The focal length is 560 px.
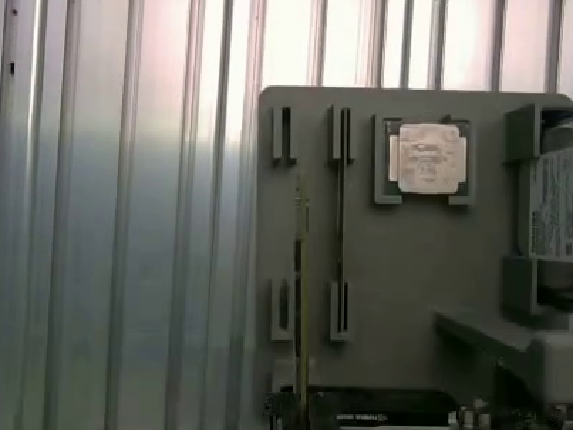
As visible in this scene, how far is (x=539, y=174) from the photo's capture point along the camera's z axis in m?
0.34

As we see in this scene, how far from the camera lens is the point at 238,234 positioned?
0.36m

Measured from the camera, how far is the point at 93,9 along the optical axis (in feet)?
1.19

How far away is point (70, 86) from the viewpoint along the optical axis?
361 millimetres

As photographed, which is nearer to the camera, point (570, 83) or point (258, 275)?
point (258, 275)

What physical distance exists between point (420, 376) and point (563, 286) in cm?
10.6

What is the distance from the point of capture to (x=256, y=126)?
14.44 inches

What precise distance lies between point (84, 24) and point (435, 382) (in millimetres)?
324

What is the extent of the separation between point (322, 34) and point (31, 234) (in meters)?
0.23

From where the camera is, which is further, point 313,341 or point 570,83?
point 570,83

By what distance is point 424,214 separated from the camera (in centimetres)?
36.2

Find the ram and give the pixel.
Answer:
(303, 303)

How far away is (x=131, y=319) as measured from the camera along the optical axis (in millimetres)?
357

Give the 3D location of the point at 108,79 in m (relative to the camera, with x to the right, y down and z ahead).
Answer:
(-0.115, -0.088, 0.362)

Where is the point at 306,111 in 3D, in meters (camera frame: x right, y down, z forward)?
(0.013, -0.066, 0.362)

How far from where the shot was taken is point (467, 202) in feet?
1.16

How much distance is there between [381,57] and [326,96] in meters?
0.05
